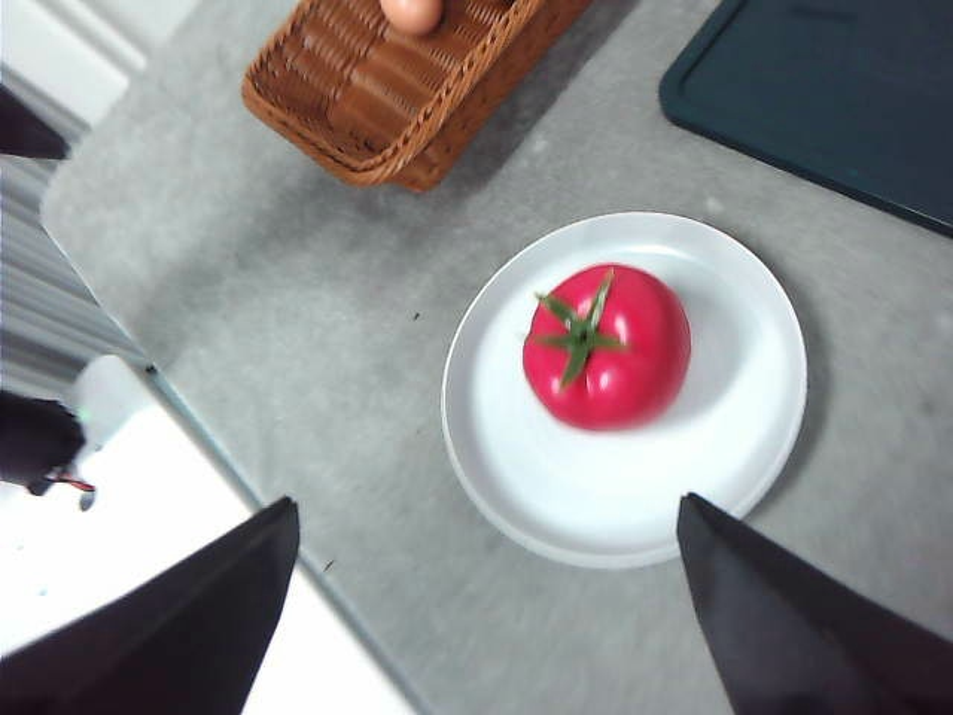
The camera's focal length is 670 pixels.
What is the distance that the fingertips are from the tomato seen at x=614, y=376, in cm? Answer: About 18.8 centimeters.
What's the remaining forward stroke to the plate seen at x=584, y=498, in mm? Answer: 186 millimeters more.
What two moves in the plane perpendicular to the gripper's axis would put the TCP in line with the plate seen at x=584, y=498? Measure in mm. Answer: The sideways and vertical offset from the gripper's axis to the plate seen at x=584, y=498 is 48 millimeters to the right and 118 millimeters down.
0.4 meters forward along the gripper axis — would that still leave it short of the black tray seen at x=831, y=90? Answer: No
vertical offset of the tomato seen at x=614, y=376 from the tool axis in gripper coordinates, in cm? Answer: The TCP, moving up or down in the gripper's own frame to center on the tomato seen at x=614, y=376, needs to go 4.6 centimeters down.
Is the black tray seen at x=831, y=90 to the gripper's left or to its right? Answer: Right, as far as I can tell.
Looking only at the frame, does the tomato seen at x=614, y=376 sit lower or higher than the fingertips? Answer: In the frame, the tomato seen at x=614, y=376 appears higher than the fingertips.
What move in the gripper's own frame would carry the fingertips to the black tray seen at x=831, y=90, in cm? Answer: It's 18.3 centimeters to the right, 7.4 centimeters up and 28.3 centimeters forward.
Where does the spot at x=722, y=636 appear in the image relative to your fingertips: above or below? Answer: The spot at x=722, y=636 appears below the fingertips in the image.
